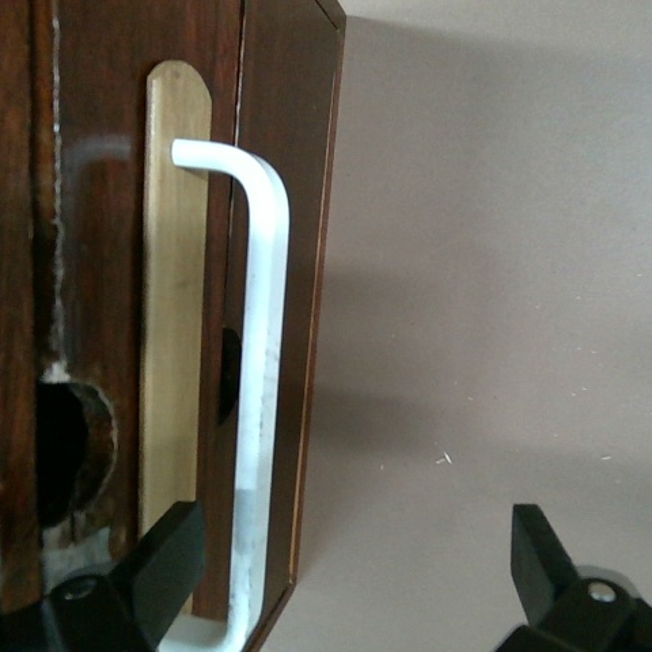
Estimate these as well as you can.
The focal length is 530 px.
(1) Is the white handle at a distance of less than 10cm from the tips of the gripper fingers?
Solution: Yes
